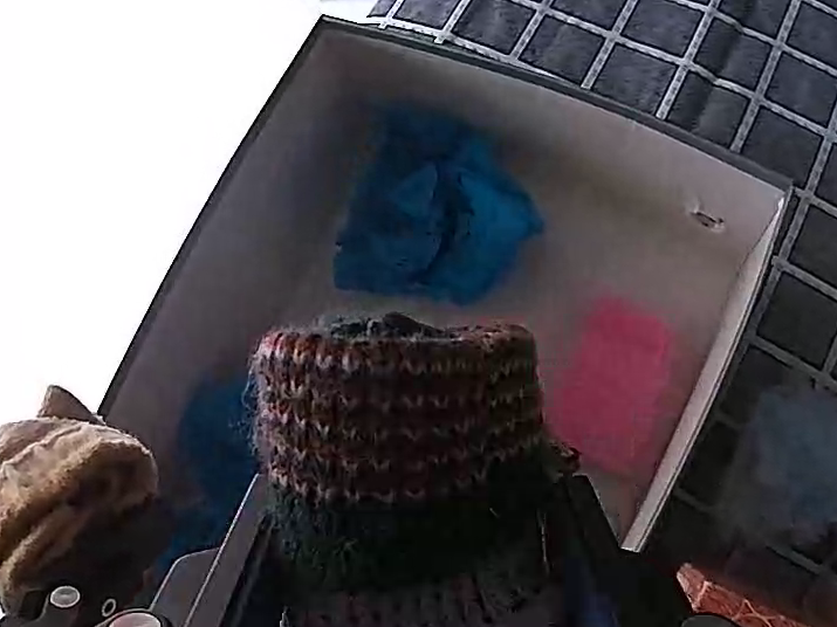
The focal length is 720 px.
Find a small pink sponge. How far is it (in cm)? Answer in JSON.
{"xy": [604, 404], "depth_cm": 30.0}
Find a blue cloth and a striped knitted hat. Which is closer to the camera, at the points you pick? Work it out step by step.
Blue cloth: at (443, 224), depth ~ 30.5 cm
Striped knitted hat: at (403, 446), depth ~ 9.2 cm
Comparison: 9.2 < 30.5
Answer: striped knitted hat
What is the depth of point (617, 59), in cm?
35.7
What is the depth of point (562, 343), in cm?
32.4
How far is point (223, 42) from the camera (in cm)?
115.4
